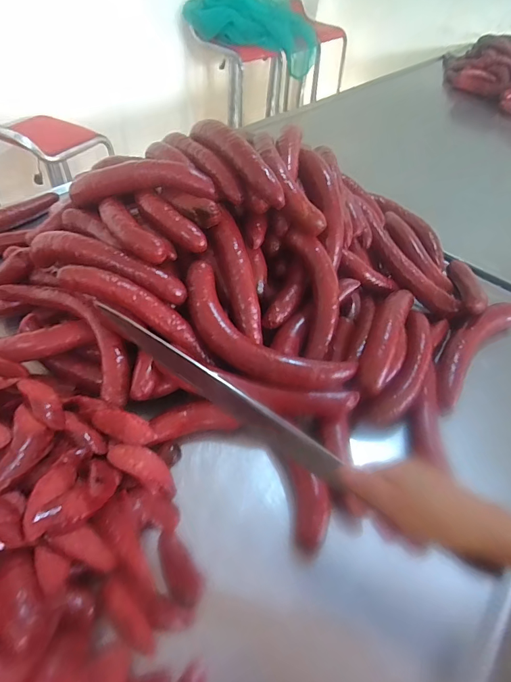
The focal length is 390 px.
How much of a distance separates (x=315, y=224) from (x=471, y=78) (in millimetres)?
1709

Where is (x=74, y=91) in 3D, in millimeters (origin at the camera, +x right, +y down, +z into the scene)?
(-1034, -1419, 2202)

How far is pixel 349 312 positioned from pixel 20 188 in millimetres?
1827

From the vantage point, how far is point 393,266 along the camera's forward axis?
72.4cm

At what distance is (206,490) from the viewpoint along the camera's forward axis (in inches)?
19.12

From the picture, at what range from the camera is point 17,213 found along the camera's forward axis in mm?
793

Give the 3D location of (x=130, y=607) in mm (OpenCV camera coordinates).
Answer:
(-123, 262, 381)

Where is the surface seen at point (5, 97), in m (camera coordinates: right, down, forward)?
(-1.284, -1.249, 1.981)

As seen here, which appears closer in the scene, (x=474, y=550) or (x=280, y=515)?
(x=474, y=550)

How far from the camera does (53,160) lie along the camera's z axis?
1.518 m

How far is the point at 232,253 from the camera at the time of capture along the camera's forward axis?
1.801ft

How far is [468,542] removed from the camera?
0.915 ft

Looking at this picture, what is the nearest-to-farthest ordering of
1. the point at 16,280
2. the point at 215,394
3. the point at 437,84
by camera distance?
the point at 215,394 → the point at 16,280 → the point at 437,84

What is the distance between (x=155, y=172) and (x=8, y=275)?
0.957ft

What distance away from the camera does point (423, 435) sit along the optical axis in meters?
0.528

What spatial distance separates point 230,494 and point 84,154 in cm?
184.8

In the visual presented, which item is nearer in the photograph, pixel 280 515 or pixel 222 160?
pixel 280 515

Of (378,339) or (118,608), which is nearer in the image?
(118,608)

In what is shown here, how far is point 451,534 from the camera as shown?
0.284m

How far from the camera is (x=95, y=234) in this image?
601 mm

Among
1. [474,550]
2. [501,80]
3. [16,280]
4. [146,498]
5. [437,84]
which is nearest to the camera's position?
[474,550]

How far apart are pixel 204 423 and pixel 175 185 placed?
1.116 ft

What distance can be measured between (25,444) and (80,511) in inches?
3.86
